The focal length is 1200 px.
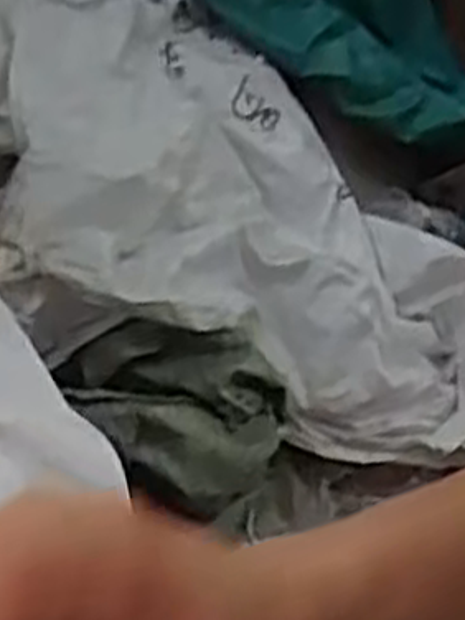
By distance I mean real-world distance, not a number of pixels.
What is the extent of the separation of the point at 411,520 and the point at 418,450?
0.83 meters

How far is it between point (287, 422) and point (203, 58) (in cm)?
45.3

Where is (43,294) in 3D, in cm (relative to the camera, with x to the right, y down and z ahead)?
(-15.2, -1.1, 98.9)

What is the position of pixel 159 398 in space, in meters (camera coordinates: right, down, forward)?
(-0.059, 0.072, 0.978)

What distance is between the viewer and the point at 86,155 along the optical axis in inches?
43.90

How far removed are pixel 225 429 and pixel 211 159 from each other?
0.33 meters

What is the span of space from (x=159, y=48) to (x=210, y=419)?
1.567 ft

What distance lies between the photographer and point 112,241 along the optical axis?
1062 millimetres

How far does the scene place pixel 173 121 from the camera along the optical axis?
120.0cm

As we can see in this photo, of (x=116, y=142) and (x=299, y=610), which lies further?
(x=116, y=142)

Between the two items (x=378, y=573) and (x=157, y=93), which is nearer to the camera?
(x=378, y=573)

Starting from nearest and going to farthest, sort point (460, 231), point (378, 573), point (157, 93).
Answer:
point (378, 573)
point (157, 93)
point (460, 231)

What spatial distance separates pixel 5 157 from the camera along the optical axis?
1.20 metres

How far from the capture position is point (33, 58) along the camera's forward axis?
122.5 cm

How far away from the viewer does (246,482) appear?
1059 mm

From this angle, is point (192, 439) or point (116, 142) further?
point (116, 142)

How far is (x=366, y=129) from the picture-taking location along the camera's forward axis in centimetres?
144.1

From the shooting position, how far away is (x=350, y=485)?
1191 mm

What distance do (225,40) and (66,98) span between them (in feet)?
0.88

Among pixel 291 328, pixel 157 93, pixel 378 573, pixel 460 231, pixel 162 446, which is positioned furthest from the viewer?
pixel 460 231

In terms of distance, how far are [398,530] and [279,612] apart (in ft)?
0.22

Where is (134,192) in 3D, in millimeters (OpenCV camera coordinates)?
(-88, -106, 1121)

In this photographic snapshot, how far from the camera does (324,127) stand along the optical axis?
4.559 feet
